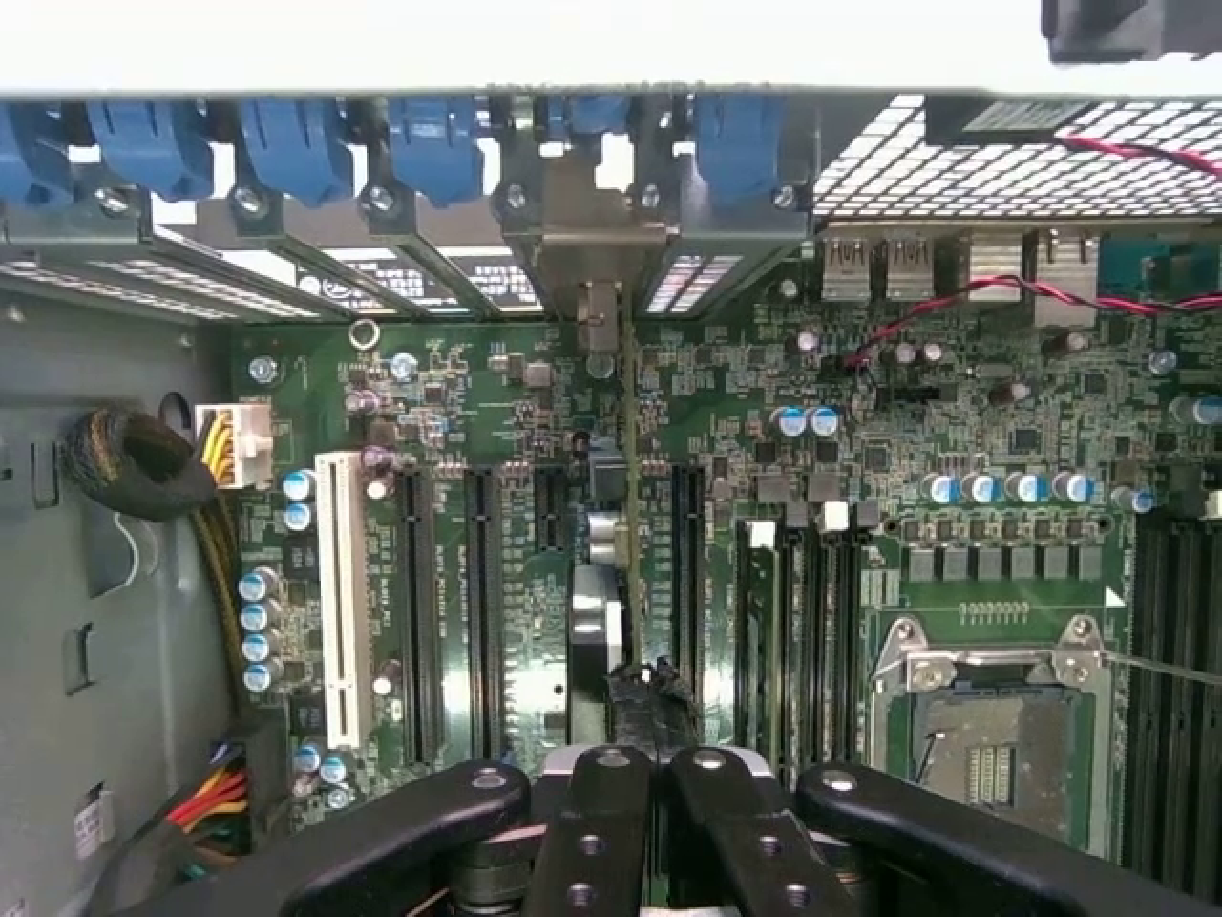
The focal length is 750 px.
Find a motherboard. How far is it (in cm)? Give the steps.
Location: (871, 553)
Edges: (241, 531), (1136, 565)
Span in the image = sqrt((1136 - 241)**2 + (565 - 531)**2) = 896 px
True span ~ 27.5 cm
Distance from the camera = focal length * true span / span in the image = 750 * 27.5 / 896 = 23.0 cm
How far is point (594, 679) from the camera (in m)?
0.162
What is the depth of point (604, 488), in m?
0.168
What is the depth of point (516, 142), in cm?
11.1
